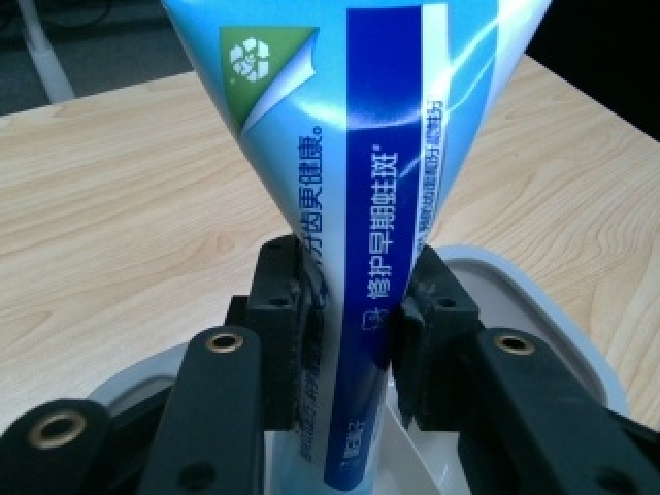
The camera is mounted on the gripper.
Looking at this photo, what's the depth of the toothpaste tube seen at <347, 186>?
About 6.9cm
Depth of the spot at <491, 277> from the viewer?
About 16.1cm
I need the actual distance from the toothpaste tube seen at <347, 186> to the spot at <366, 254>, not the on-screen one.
About 1.3cm
